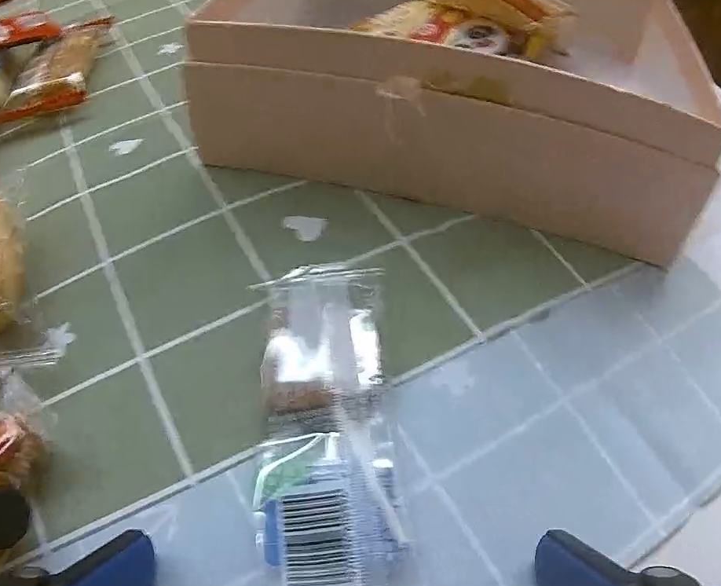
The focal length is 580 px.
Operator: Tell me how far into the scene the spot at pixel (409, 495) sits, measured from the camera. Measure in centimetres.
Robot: 15.7 centimetres.
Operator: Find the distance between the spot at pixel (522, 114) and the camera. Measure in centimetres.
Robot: I'd say 18.4 centimetres.
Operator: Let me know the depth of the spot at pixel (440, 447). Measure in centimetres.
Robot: I'd estimate 16.7 centimetres.
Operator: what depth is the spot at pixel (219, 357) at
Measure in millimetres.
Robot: Looks like 186 millimetres.
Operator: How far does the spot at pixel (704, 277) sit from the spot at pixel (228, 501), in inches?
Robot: About 8.0 inches, straight-line.
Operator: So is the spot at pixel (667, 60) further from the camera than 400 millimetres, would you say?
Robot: no
